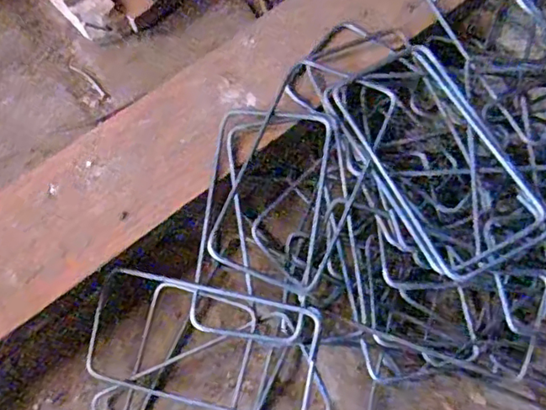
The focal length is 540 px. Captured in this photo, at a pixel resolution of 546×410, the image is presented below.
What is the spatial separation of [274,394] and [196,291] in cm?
12.7

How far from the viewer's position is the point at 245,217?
0.487 meters

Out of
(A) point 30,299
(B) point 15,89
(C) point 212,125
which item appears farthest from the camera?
(B) point 15,89

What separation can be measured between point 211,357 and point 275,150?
204 mm

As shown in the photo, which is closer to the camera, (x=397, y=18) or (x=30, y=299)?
(x=30, y=299)

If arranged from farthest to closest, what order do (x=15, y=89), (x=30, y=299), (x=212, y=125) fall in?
1. (x=15, y=89)
2. (x=212, y=125)
3. (x=30, y=299)

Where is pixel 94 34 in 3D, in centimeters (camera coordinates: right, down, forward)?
(-19.0, -18.2, 57.7)

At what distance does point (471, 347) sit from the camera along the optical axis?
480 mm

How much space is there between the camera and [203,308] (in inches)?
20.34

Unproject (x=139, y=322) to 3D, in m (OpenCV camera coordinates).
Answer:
(-0.122, 0.107, 0.490)

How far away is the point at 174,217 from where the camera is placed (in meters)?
0.486

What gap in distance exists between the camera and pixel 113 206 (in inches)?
18.83

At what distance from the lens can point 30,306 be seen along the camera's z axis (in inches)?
17.67

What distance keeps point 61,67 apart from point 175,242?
259mm

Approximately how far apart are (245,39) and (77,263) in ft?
0.869

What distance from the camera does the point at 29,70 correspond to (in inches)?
23.43

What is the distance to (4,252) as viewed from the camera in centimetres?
46.1

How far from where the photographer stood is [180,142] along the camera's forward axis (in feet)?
1.627

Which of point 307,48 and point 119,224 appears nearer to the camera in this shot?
point 119,224

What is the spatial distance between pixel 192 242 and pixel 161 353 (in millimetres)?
107

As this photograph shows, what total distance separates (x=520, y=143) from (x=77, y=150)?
403 mm

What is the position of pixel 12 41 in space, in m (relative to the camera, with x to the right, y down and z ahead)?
(-0.290, -0.181, 0.600)
